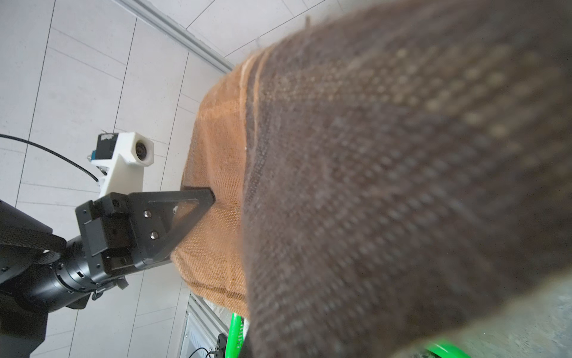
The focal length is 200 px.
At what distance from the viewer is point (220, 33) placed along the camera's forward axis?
54.7cm

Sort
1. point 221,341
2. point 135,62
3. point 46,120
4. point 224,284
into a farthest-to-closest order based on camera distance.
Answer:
point 135,62
point 46,120
point 224,284
point 221,341

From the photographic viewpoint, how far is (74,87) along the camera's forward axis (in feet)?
1.546

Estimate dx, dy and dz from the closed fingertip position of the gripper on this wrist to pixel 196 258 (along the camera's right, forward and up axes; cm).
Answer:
(-8.1, 9.5, -1.6)

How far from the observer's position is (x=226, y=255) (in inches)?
7.16

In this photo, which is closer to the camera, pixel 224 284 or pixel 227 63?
pixel 224 284

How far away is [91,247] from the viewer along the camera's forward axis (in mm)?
170

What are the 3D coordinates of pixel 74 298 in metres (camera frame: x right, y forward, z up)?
(-0.223, 0.216, -0.116)

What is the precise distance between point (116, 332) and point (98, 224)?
2.149 feet

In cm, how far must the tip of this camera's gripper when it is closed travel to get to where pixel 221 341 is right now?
3.3

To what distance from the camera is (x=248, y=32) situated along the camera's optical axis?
0.521 m

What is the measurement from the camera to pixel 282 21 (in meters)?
0.462

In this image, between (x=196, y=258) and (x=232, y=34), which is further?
(x=232, y=34)

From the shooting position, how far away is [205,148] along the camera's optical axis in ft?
0.641

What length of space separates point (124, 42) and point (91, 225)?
0.564m

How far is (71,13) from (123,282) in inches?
23.27

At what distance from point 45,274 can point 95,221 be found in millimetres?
104

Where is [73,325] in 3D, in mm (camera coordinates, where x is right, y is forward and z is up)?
(-545, 524, -349)

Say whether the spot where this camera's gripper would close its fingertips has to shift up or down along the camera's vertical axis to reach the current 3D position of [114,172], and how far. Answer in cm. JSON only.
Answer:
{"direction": "up", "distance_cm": 6.1}

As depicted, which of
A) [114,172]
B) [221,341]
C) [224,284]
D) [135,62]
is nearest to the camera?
[221,341]

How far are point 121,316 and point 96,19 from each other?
741mm

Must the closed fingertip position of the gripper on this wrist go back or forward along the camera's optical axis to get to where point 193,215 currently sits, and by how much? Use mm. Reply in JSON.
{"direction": "forward", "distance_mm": 97}

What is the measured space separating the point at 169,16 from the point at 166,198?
57.3 cm

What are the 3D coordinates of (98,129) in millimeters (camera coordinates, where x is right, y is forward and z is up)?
(-465, 510, 128)

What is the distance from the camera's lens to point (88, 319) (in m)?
0.542

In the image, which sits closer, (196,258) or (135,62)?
(196,258)

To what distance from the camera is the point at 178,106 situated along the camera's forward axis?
2.071ft
